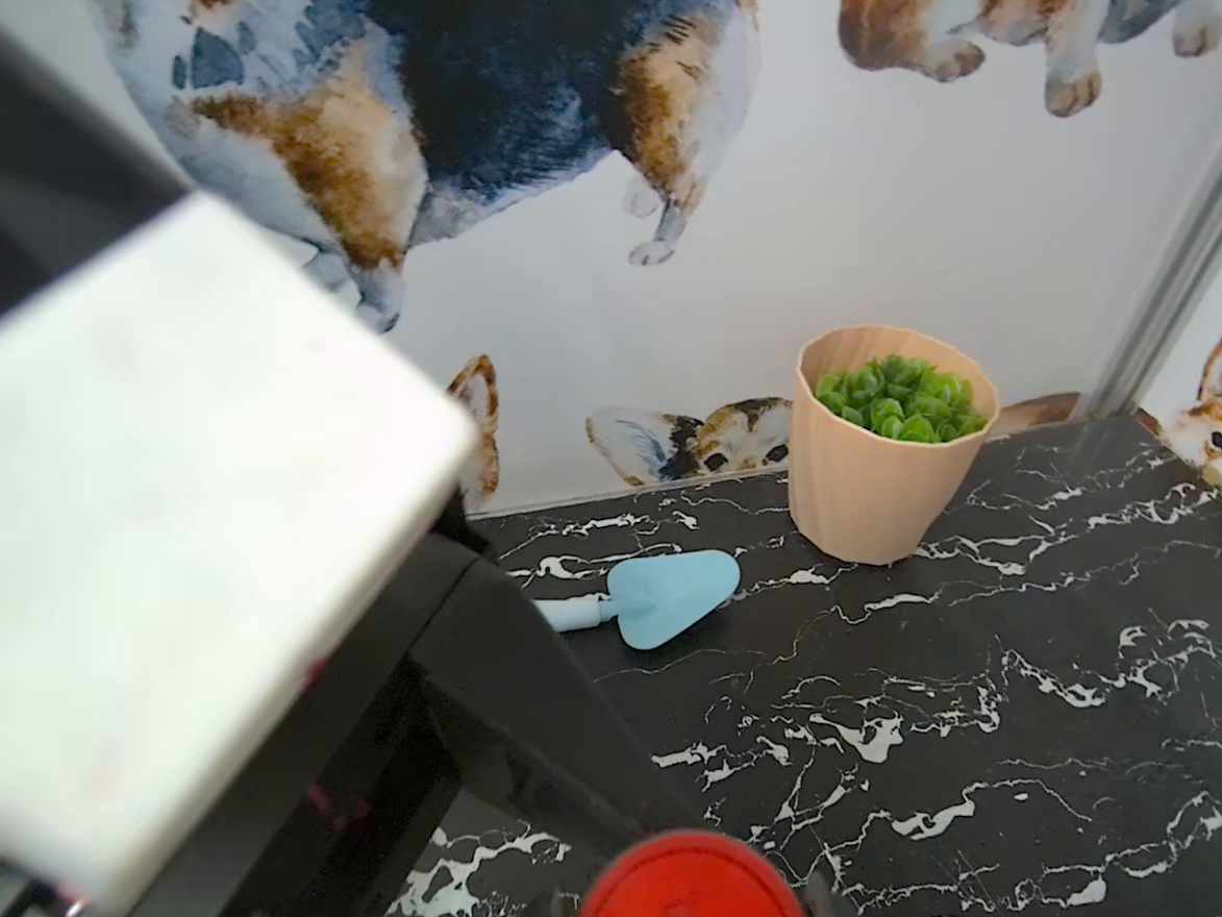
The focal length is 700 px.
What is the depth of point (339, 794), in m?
0.101
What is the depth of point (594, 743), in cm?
11.0
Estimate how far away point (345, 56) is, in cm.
37.0
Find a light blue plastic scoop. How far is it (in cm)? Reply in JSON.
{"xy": [666, 591], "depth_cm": 46.6}
